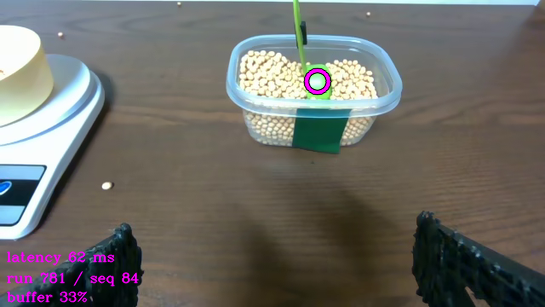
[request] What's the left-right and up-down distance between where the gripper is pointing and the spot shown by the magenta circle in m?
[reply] 0.046m right; 0.020m up.
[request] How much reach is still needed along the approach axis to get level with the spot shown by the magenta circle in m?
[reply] Around 0.213m.
